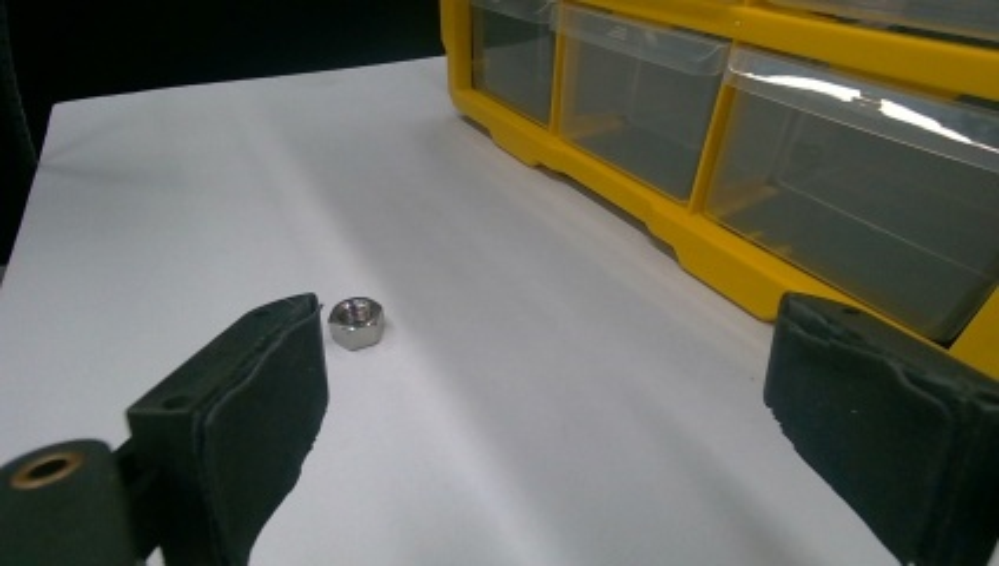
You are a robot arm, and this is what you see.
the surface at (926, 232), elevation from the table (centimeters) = 6
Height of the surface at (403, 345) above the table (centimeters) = 0
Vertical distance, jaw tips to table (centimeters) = 8
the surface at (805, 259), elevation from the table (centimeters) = 3
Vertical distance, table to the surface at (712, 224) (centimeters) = 3
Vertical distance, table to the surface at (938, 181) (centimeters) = 8
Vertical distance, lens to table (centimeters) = 16
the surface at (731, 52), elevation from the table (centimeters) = 10
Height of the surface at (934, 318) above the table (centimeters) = 4
